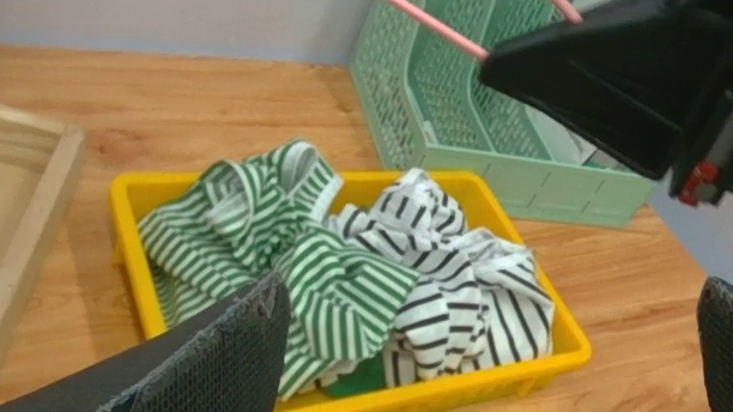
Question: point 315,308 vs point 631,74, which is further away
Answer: point 315,308

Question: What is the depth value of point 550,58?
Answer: 0.274 m

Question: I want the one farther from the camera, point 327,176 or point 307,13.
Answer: point 307,13

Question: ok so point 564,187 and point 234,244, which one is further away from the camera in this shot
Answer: point 564,187

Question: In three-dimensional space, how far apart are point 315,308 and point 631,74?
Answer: 0.346 m

